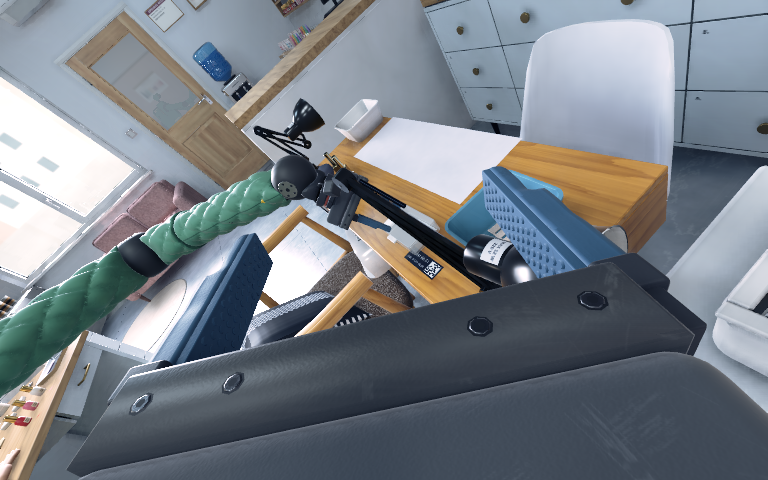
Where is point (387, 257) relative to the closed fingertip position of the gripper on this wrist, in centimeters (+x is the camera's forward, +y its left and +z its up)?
(54.7, -1.4, -5.0)

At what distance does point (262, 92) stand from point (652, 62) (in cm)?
147.6

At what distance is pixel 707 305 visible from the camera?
370 mm

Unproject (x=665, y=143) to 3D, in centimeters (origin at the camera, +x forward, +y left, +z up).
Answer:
(64.4, -58.5, 20.0)

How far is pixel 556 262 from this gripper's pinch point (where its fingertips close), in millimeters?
86

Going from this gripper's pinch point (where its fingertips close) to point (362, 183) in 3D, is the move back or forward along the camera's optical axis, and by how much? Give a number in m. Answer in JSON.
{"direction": "forward", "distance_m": 0.293}

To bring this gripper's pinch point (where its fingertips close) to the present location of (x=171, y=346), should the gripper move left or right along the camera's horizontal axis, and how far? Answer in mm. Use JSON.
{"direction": "left", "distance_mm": 59}

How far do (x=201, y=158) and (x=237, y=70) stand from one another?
3.856ft

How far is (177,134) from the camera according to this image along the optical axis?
147.05 inches

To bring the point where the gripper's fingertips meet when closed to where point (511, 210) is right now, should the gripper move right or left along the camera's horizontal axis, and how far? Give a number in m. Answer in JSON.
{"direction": "right", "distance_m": 0.053}

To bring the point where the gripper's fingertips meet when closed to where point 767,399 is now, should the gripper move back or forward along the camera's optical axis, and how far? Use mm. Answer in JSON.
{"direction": "forward", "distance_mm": 153}

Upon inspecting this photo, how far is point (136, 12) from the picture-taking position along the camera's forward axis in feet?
10.405

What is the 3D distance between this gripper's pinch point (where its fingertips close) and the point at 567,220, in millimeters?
85

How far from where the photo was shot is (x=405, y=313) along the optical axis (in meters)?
0.066

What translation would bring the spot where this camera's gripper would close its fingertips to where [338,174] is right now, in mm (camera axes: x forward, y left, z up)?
(289, 58, 83)

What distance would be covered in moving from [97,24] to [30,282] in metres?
2.993

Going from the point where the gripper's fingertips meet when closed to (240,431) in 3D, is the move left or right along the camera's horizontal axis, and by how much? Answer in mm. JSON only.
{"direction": "left", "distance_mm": 18}

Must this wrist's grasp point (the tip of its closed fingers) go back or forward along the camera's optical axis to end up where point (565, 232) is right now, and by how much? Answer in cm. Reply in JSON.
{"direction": "back", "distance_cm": 6.1}

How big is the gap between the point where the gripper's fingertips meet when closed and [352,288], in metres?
0.542

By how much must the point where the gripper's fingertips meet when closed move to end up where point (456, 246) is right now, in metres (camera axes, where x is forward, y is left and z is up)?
(0.239, -0.098, -0.018)
